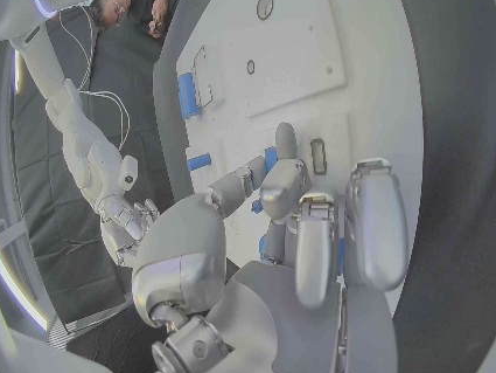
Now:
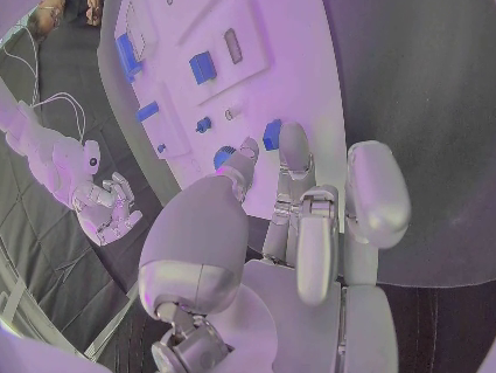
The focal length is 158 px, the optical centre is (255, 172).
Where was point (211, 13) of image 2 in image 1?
[297, 107]
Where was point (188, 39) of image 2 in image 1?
[263, 118]
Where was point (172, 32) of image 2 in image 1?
[245, 101]
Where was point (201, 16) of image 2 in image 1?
[285, 106]
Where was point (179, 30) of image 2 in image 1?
[255, 106]
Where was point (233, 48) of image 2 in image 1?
[318, 161]
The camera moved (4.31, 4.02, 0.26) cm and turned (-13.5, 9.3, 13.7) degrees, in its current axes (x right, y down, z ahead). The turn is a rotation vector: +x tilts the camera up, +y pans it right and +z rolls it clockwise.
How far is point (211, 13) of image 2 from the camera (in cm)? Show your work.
In image 1: (297, 107)
Lens distortion: too large to triangulate
Depth ≈ 12.0 cm
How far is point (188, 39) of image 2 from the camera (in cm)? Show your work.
In image 1: (263, 118)
Lens distortion: too large to triangulate
Depth ≈ 14.6 cm
